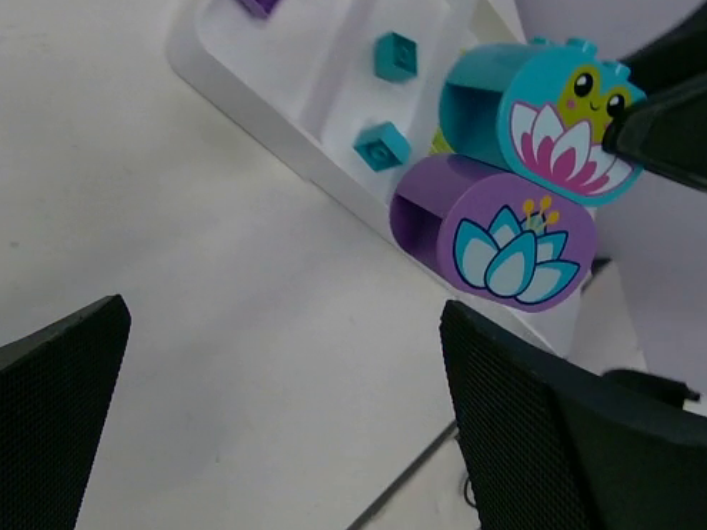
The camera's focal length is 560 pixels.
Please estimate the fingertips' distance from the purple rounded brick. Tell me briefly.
66 mm in a straight line.
